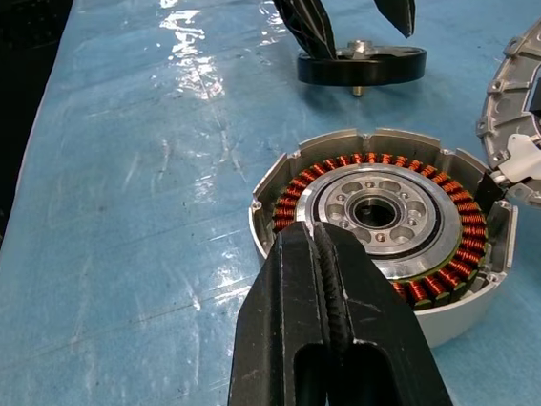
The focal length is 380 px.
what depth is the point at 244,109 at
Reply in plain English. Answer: The point at 244,109 has a depth from the camera of 26.6 cm.
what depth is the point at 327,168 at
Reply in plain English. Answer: The point at 327,168 has a depth from the camera of 16.8 cm.
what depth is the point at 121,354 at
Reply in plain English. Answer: The point at 121,354 has a depth from the camera of 15.0 cm.
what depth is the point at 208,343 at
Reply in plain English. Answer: The point at 208,343 has a depth from the camera of 15.0 cm.
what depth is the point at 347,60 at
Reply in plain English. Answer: The point at 347,60 has a depth from the camera of 22.1 cm.
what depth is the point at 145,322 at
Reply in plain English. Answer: The point at 145,322 has a depth from the camera of 15.9 cm.
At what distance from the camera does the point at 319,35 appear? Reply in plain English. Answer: In camera coordinates, the point at 319,35 has a depth of 21.8 cm.
